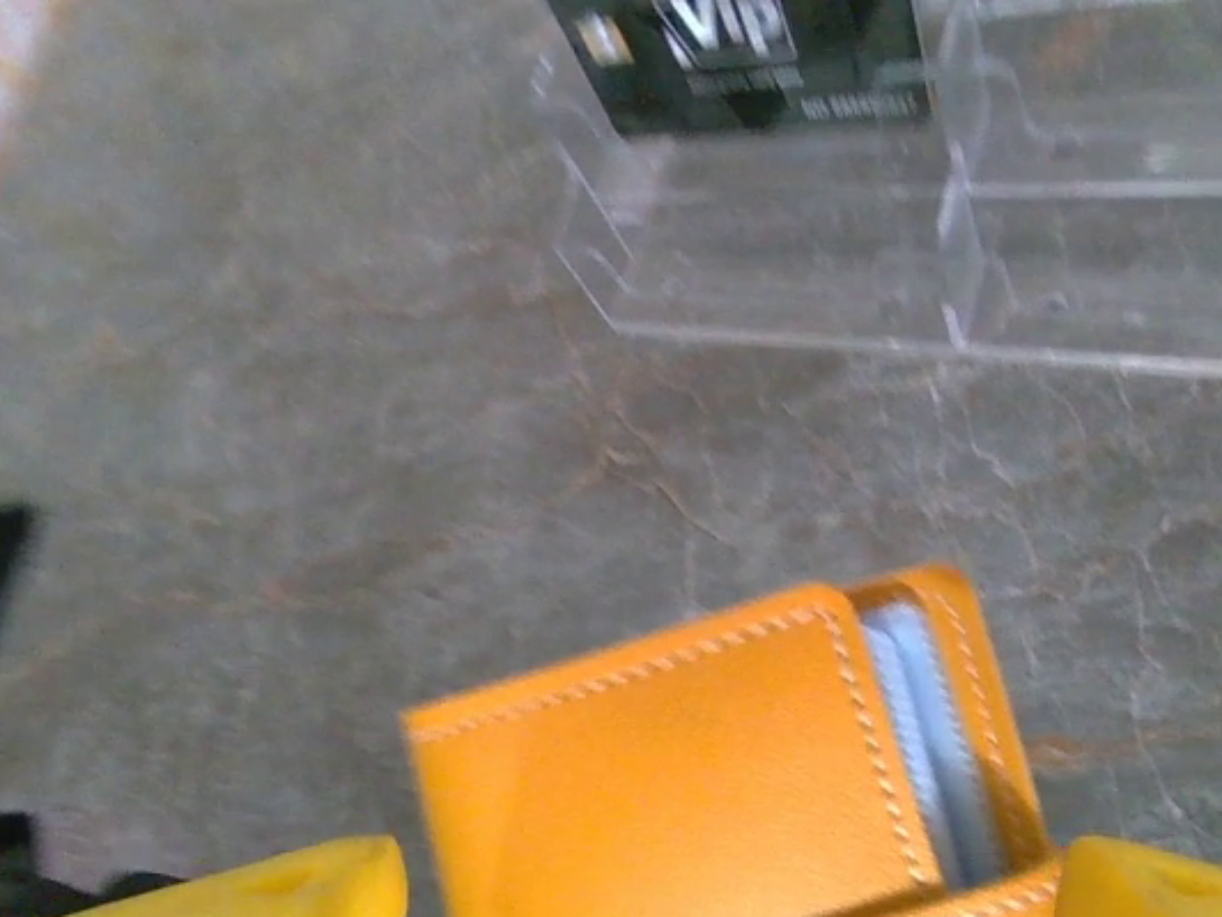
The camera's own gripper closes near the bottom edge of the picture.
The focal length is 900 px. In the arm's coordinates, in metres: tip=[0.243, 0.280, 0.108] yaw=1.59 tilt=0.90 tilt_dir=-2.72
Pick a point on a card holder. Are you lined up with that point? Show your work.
Card holder: at (763, 775)
Spot straight below the gripper: (779, 881)
Gap right in the image ≈ -0.001 m
Gap up in the image ≈ 0.012 m
Image right, in the arm's axes = (cos(yaw), sin(yaw)) = (cos(1.59), sin(1.59)) = (-0.019, 1.000)
Image up, in the arm's axes = (-sin(yaw), cos(yaw)) = (-1.000, -0.019)
Move = gap right × image right + gap up × image up = -0.001 × (-0.019, 1.000) + 0.012 × (-1.000, -0.019) = (-0.012, -0.001) m
Goal = tip + move = (0.243, 0.280) + (-0.012, -0.001) = (0.231, 0.279) m
Length of the move = √((-0.012)² + (-0.001)²) = 0.012 m
Lined up (within 0.02 m)? 0.012 < 0.02, so yes
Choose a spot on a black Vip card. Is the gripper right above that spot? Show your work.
Black Vip card: at (678, 67)
Spot straight below the gripper: (779, 881)
Gap right in the image ≈ -0.036 m
Gap up in the image ≈ 0.175 m
Image right, in the arm's axes = (cos(yaw), sin(yaw)) = (cos(1.59), sin(1.59)) = (-0.019, 1.000)
Image up, in the arm's axes = (-sin(yaw), cos(yaw)) = (-1.000, -0.019)
Move = gap right × image right + gap up × image up = -0.036 × (-0.019, 1.000) + 0.175 × (-1.000, -0.019) = (-0.174, -0.039) m
Goal = tip + move = (0.243, 0.280) + (-0.174, -0.039) = (0.069, 0.241) m
Length of the move = √((-0.174)² + (-0.039)²) = 0.178 m
Lined up (within 0.02 m)? 0.178 ≥ 0.02, so no
